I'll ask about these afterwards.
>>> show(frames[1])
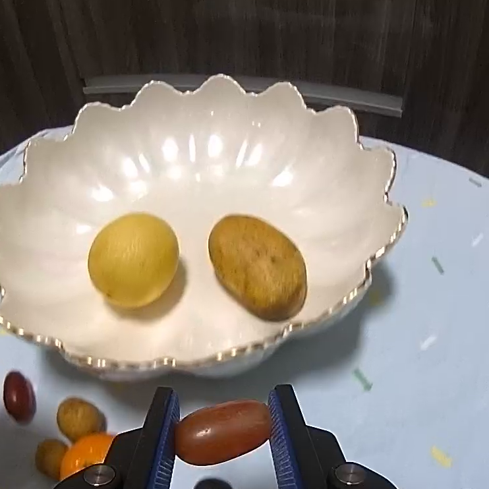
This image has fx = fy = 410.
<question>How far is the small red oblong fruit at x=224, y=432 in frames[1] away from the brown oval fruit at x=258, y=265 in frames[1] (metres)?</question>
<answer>0.137m</answer>
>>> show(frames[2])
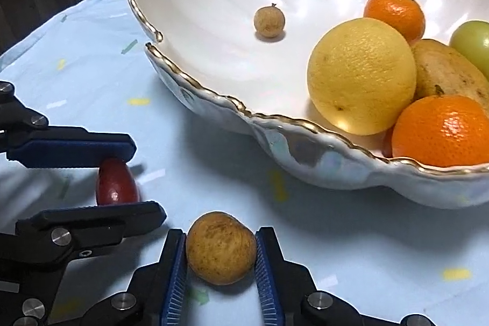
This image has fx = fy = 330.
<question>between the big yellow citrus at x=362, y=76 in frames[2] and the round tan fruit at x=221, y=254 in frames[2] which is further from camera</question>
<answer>the big yellow citrus</answer>
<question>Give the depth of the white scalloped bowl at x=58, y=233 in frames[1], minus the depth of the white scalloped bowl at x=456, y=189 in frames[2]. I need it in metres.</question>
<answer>0.215m</answer>
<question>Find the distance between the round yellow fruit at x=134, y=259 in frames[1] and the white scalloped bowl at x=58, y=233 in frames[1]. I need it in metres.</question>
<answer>0.110m</answer>
